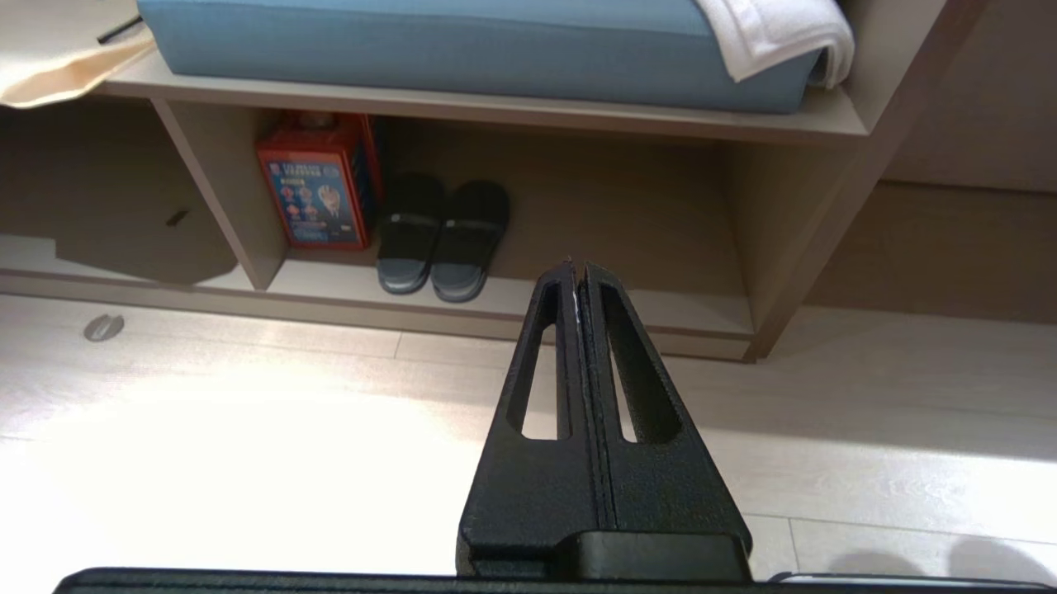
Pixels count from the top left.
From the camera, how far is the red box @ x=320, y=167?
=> around 80 centimetres
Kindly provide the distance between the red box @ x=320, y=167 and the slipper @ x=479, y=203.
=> around 27 centimetres
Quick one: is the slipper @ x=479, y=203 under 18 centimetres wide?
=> yes
